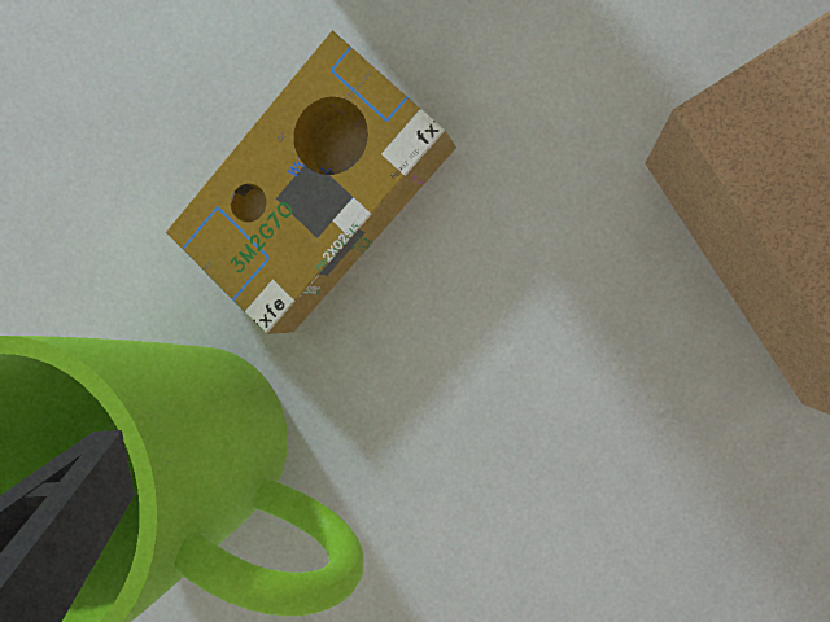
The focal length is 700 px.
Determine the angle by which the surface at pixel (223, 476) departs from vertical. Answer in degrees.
Approximately 4°.
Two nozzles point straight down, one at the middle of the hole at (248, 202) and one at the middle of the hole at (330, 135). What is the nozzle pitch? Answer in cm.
Approximately 3.4 cm.
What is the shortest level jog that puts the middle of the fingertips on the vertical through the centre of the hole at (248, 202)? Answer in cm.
Approximately 10.5 cm.
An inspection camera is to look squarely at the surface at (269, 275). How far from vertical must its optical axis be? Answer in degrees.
Approximately 0°.
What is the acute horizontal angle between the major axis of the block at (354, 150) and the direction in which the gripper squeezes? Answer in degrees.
Approximately 45°.
